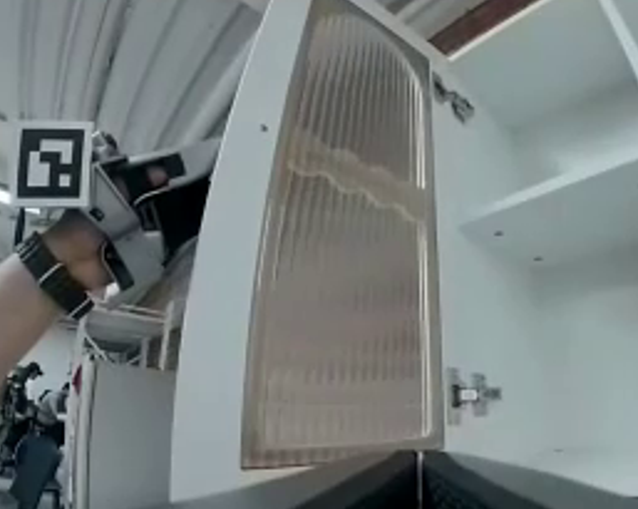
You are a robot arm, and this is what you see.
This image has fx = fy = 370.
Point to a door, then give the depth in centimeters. column 338, row 242, 35.4 cm
